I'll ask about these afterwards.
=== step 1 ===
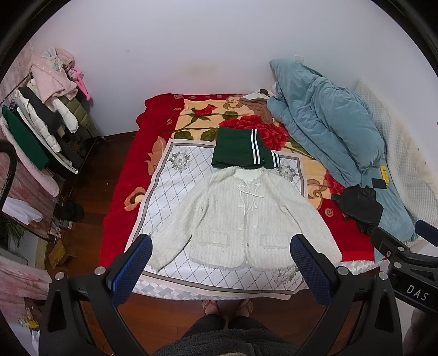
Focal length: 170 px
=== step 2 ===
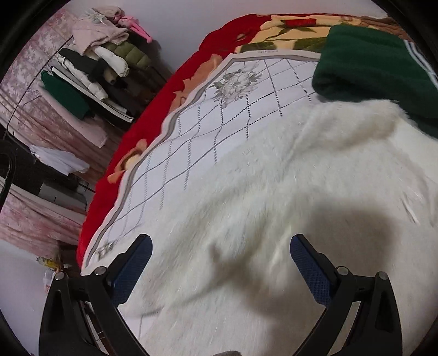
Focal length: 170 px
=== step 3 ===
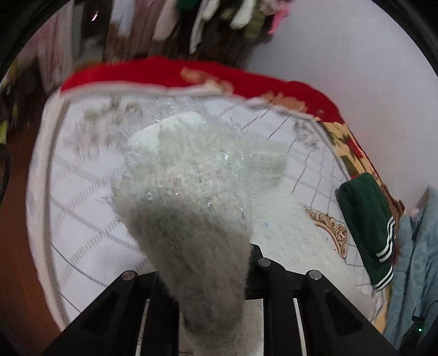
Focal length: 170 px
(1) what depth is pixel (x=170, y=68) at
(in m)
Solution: 0.374 metres
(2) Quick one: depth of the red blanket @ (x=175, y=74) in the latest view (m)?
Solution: 0.365 metres
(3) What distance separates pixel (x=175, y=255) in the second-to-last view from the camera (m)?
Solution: 0.201 metres
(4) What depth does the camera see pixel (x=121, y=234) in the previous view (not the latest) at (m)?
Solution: 0.318 metres
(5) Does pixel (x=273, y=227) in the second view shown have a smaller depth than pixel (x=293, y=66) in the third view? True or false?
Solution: True
